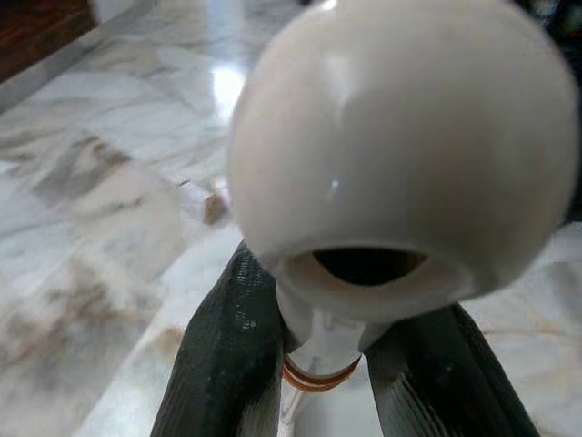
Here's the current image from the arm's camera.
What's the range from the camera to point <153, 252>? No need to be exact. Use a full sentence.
The distance from the camera to point <153, 252> is 0.95 m.
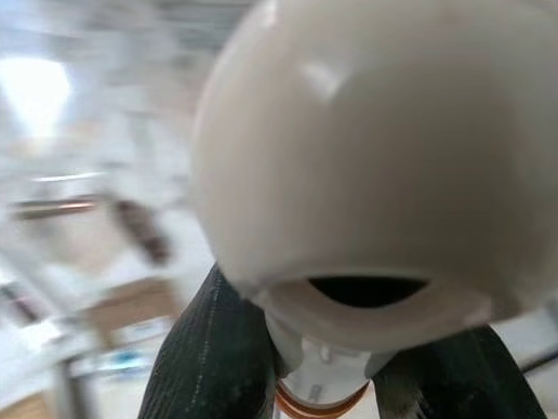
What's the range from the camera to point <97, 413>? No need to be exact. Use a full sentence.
The distance from the camera to point <97, 413> is 0.72 m.
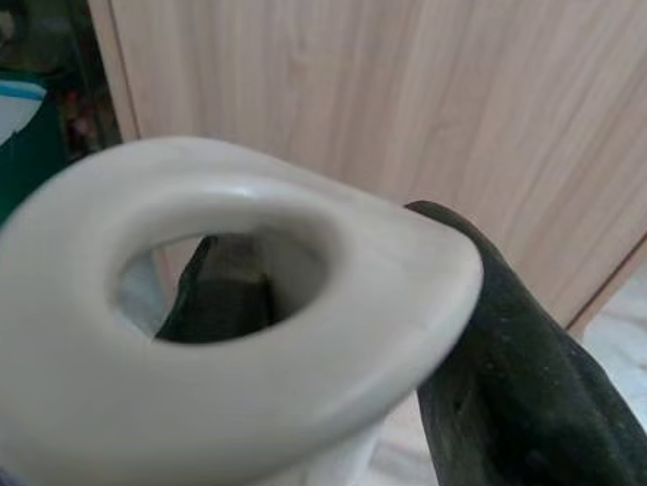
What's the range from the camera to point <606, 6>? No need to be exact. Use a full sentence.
The distance from the camera to point <606, 6> is 0.46 m.
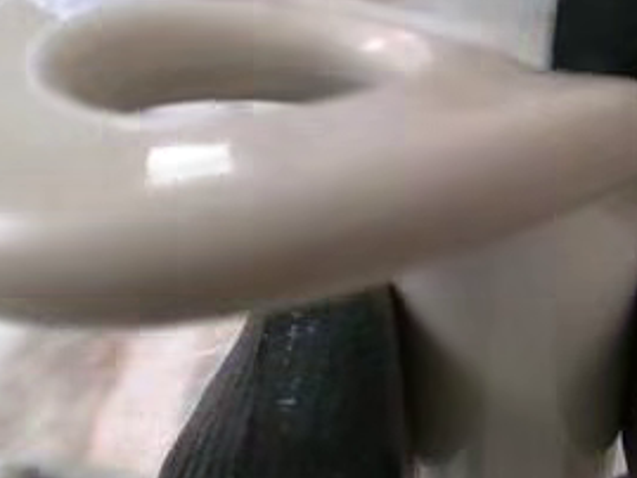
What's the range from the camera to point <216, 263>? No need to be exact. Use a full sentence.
The distance from the camera to point <216, 263> is 0.07 m.
